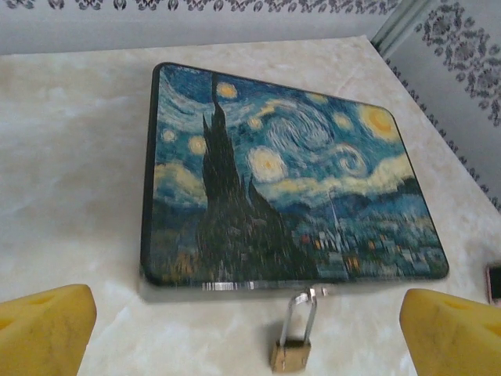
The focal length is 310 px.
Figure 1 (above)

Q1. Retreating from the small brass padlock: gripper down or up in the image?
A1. Up

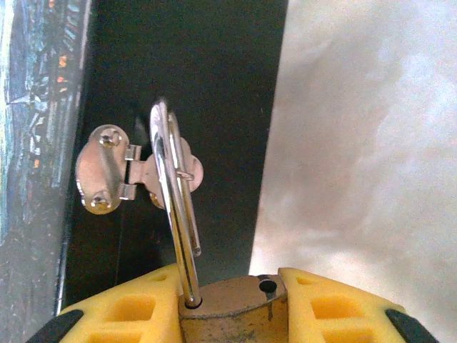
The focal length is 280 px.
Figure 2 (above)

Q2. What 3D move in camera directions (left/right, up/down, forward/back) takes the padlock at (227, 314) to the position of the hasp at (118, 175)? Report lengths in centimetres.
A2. 3 centimeters to the left; 3 centimeters up; 0 centimeters forward

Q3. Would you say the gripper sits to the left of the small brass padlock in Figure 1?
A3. Yep

